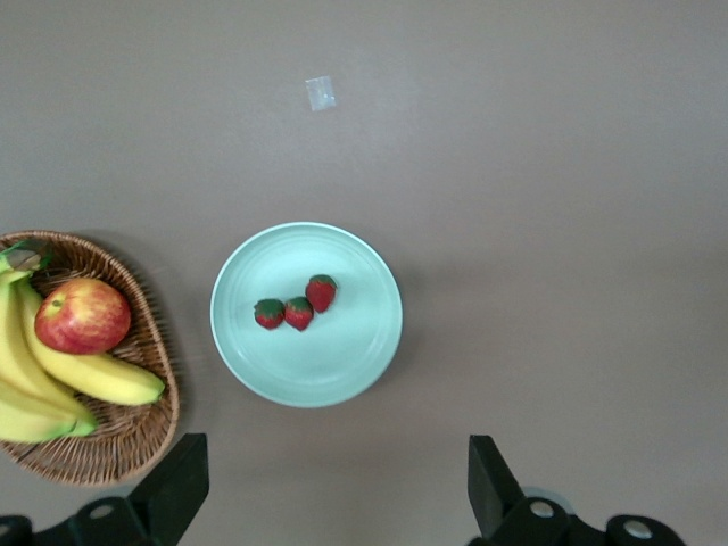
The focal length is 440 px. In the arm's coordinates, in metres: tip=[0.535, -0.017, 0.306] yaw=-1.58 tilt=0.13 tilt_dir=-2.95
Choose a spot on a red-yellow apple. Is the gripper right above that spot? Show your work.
Red-yellow apple: pixel (84, 317)
Where the gripper would land: (349, 272)
Offset right in the picture ≈ -0.243 m
Offset up in the picture ≈ -0.020 m
Picture right, in the arm's axes = (cos(yaw), sin(yaw)) = (cos(-1.58), sin(-1.58)) = (-0.009, -1.000)
Picture up, in the arm's axes = (-sin(yaw), cos(yaw)) = (1.000, -0.009)
Move = offset right × picture right + offset up × picture up = -0.243 × (-0.009, -1.000) + (-0.020) × (1.000, -0.009) = (-0.018, 0.243) m
New position = tip + move = (0.535, -0.017) + (-0.018, 0.243) = (0.517, 0.226) m
Distance to move = √((-0.018)² + 0.243²) = 0.244 m
Lined up (within 0.02 m)? 0.244 ≥ 0.02, so no
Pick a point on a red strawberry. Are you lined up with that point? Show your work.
Red strawberry: pixel (322, 287)
Where the gripper would land: (349, 272)
Offset right in the picture ≈ -0.027 m
Offset up in the picture ≈ -0.008 m
Picture right, in the arm's axes = (cos(yaw), sin(yaw)) = (cos(-1.58), sin(-1.58)) = (-0.009, -1.000)
Picture up, in the arm's axes = (-sin(yaw), cos(yaw)) = (1.000, -0.009)
Move = offset right × picture right + offset up × picture up = -0.027 × (-0.009, -1.000) + (-0.008) × (1.000, -0.009) = (-0.008, 0.027) m
New position = tip + move = (0.535, -0.017) + (-0.008, 0.027) = (0.527, 0.010) m
Distance to move = √((-0.008)² + 0.027²) = 0.028 m
Lined up (within 0.02 m)? 0.028 ≥ 0.02, so no
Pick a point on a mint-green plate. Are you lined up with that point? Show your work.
Mint-green plate: pixel (316, 366)
Where the gripper would land: (349, 272)
Offset right in the picture ≈ -0.039 m
Offset up in the picture ≈ -0.104 m
Picture right, in the arm's axes = (cos(yaw), sin(yaw)) = (cos(-1.58), sin(-1.58)) = (-0.009, -1.000)
Picture up, in the arm's axes = (-sin(yaw), cos(yaw)) = (1.000, -0.009)
Move = offset right × picture right + offset up × picture up = -0.039 × (-0.009, -1.000) + (-0.104) × (1.000, -0.009) = (-0.104, 0.040) m
New position = tip + move = (0.535, -0.017) + (-0.104, 0.040) = (0.431, 0.023) m
Distance to move = √((-0.104)² + 0.040²) = 0.111 m
Lined up (within 0.02 m)? 0.111 ≥ 0.02, so no
